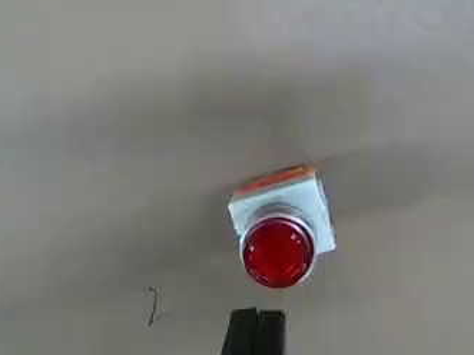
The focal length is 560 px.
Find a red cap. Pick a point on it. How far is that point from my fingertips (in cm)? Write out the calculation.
Where the fingertips would meet: pixel (262, 334), depth ≈ 15.6 cm
Red cap: pixel (279, 255), depth ≈ 18.9 cm
Forward = object depth - fingertip depth = 18.9 - 15.6 = 3.3 cm
Right of the fingertips ≈ 0.4 cm
Down from the fingertips ≈ -1.5 cm
Straight-line distance = √(forward² + right² + down²) = √(3.3² + 0.4² + (-1.5)²) = 3.6 cm
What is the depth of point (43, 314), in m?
0.280
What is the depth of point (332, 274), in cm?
27.1
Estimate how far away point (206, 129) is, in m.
0.261
